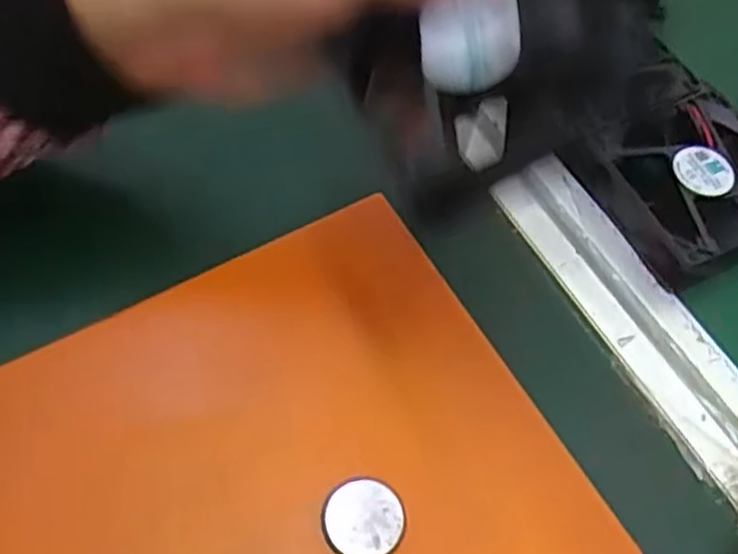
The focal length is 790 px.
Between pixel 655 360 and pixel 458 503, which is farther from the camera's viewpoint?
pixel 655 360

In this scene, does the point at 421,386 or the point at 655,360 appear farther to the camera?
the point at 655,360

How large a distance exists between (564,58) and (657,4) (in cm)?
27.3

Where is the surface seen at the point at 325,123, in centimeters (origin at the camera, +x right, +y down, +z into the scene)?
(-1.9, -6.6, 34.1)

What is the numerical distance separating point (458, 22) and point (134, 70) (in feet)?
0.373

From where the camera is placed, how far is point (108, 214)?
408mm

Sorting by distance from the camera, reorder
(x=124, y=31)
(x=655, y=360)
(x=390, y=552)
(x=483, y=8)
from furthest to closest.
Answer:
1. (x=655, y=360)
2. (x=390, y=552)
3. (x=124, y=31)
4. (x=483, y=8)

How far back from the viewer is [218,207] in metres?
0.398

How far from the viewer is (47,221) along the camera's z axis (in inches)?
15.91

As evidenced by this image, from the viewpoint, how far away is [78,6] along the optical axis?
25.1cm

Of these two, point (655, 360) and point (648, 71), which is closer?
point (655, 360)

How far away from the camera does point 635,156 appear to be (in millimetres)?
370

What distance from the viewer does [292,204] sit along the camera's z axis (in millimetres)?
391

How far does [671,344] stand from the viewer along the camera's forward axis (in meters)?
0.351

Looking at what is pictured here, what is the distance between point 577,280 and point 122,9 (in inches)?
8.75

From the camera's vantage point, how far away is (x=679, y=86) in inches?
15.54

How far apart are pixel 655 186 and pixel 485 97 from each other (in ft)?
0.613

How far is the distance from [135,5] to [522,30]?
121 mm

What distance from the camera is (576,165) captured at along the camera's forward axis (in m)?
0.381

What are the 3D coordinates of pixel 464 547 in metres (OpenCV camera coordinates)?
(0.034, 0.096, 0.282)

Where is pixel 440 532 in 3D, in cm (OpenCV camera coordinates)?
(2.6, 9.1, 28.4)

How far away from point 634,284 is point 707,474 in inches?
3.51

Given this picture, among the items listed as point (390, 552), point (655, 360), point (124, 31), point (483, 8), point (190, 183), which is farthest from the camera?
point (190, 183)
